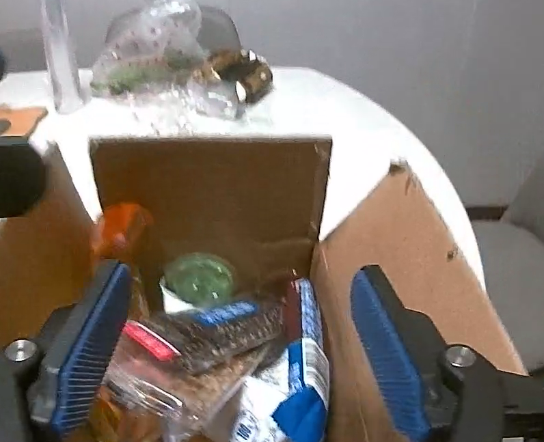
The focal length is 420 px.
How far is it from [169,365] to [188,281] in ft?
0.349

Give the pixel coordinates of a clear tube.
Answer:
[56, 26]

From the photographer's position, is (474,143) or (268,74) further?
(474,143)

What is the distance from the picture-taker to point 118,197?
234 millimetres

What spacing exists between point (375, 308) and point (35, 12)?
4.654ft

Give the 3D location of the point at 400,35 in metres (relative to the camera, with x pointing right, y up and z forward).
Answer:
(0.418, 0.573, 1.197)

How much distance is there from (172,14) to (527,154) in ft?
5.011

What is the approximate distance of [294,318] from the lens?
0.222 m

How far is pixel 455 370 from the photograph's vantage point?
0.074 meters

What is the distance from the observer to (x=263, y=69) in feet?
2.344

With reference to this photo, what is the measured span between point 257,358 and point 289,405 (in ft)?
0.136

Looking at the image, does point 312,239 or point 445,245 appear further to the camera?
point 312,239

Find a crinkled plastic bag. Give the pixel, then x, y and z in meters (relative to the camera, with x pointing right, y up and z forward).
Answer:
(158, 53), at (-0.173, 0.256, 0.596)

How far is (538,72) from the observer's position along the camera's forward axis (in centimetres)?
127.2

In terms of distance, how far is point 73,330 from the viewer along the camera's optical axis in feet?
0.266

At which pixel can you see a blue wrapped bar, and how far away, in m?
(309, 371), 0.182 m

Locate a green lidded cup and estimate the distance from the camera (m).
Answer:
(199, 275), 0.269 m

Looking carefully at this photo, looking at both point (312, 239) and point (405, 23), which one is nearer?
point (312, 239)

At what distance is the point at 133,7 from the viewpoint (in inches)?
43.40

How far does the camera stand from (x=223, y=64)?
648 millimetres

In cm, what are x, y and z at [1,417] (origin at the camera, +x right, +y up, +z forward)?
(-4.4, -3.5, 5.4)
